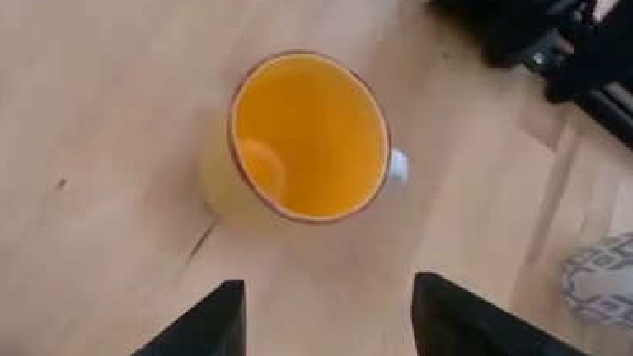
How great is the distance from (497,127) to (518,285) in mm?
132

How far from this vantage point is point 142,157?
0.323 metres

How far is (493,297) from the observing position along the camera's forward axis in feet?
1.383

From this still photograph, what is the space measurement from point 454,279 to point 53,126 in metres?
0.298

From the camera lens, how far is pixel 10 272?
27.3 centimetres

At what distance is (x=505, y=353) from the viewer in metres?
0.070

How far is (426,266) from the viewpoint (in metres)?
0.400

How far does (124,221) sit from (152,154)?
0.151 feet

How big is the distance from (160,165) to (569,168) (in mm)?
361

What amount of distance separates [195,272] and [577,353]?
27.4 centimetres

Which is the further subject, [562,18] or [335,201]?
[562,18]

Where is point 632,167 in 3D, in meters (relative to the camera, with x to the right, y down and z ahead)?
(0.298, -0.009, 0.535)

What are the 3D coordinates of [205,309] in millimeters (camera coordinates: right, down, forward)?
(-19, 22, 87)

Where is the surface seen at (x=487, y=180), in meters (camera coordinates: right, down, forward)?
(0.137, 0.003, 0.448)

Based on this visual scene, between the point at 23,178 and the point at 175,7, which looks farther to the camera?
the point at 175,7

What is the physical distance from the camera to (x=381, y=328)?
0.369 meters

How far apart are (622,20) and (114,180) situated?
282mm

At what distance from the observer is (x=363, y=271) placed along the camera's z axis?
1.230 ft

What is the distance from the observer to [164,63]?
345 millimetres

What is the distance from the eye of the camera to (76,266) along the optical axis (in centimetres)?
28.9

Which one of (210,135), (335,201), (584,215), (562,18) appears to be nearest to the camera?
(335,201)

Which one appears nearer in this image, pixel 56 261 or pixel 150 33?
pixel 56 261

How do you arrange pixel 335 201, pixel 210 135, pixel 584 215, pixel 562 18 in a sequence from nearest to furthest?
pixel 335 201 < pixel 210 135 < pixel 562 18 < pixel 584 215
